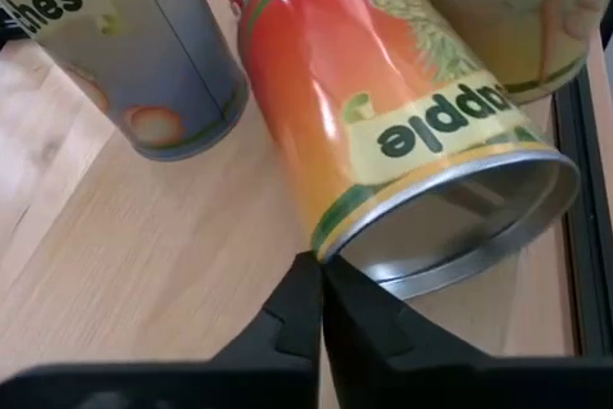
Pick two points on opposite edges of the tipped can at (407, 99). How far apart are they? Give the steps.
Real span ≈ 6.1 cm
Edges: (297, 197), (467, 47)
Span in pixels = sqrt((467 - 297)^2 + (197 - 47)^2) = 227 px
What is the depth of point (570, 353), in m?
0.234
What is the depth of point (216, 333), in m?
0.146
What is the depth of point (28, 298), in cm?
17.9
